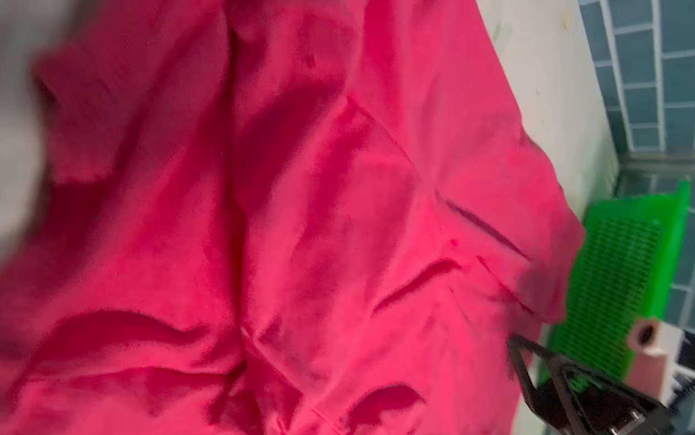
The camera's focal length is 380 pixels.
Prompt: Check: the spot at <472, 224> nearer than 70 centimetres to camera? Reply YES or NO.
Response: YES

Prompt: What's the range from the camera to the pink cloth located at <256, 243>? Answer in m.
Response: 0.138 metres from the camera.

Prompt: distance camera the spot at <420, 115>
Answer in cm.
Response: Estimated at 22.9 centimetres.

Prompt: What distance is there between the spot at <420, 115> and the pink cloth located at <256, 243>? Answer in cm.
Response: approx 13.2 centimetres

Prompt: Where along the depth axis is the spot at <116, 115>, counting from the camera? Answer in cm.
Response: Roughly 10.3 centimetres.

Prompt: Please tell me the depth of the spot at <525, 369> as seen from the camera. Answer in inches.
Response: Estimated at 17.1 inches.

